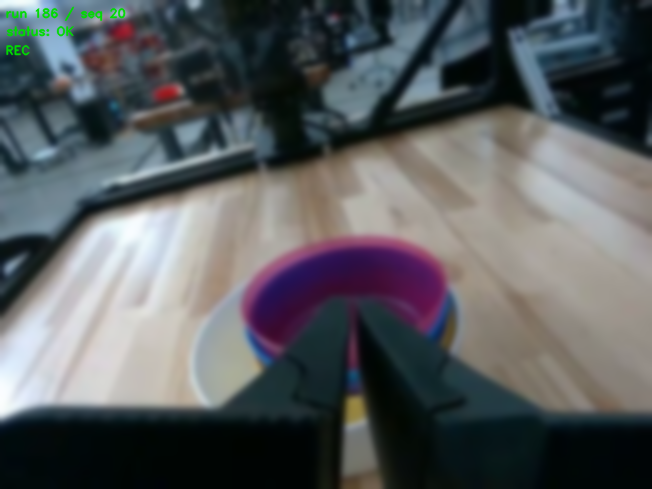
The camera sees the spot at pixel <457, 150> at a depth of 63 cm.
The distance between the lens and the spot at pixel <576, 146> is 54 cm.
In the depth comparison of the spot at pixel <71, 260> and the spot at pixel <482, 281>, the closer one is the spot at pixel <482, 281>.
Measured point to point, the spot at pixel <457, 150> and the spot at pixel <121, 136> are 400 cm apart.
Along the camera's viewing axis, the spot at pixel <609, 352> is 27 cm out.
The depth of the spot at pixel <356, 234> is 49 cm.
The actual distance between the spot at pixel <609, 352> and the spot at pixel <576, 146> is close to 36 cm.
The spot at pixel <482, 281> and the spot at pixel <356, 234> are 16 cm apart.
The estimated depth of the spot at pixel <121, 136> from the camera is 395 cm.
